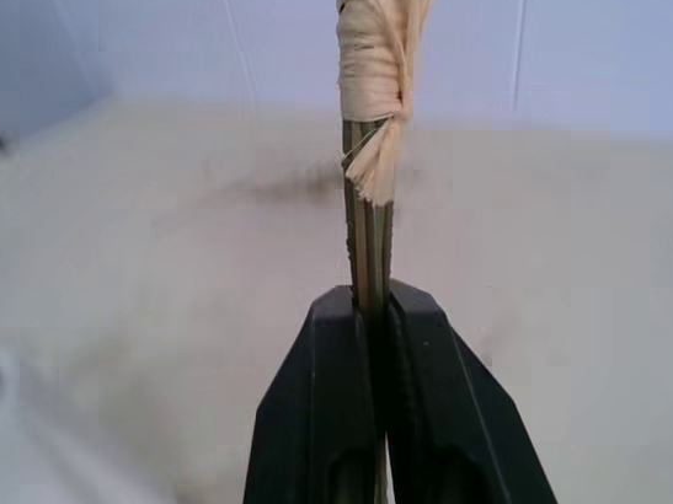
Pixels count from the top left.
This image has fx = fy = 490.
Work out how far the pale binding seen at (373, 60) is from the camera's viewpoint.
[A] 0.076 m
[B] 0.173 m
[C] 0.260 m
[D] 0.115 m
[A]
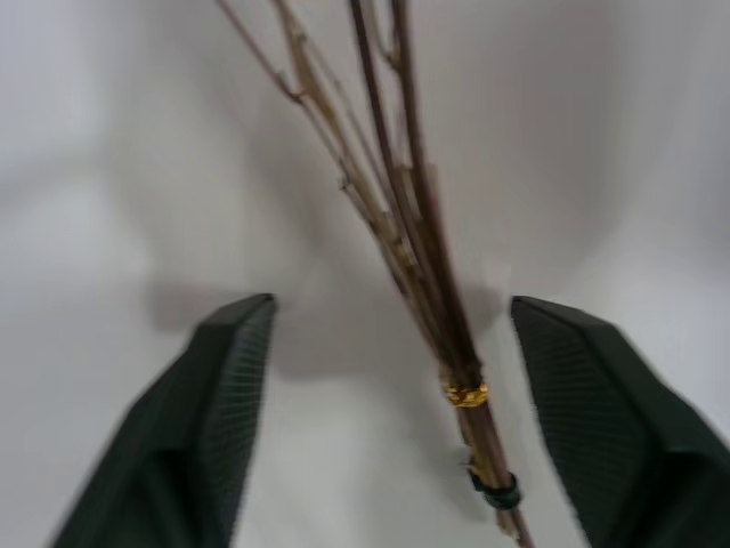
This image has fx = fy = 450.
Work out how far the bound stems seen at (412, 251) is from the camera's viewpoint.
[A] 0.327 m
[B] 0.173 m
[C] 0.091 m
[C]
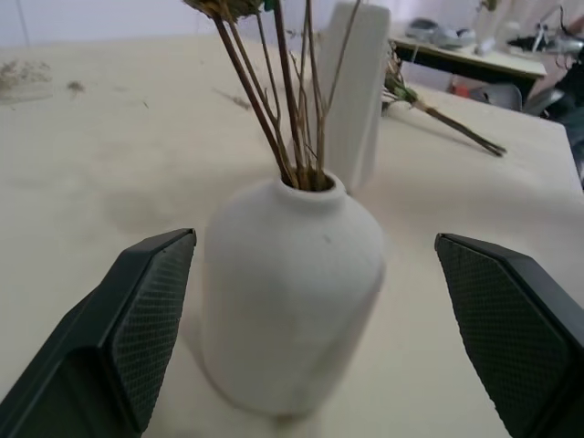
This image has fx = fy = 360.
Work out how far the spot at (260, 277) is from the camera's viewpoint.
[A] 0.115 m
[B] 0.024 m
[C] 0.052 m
[A]
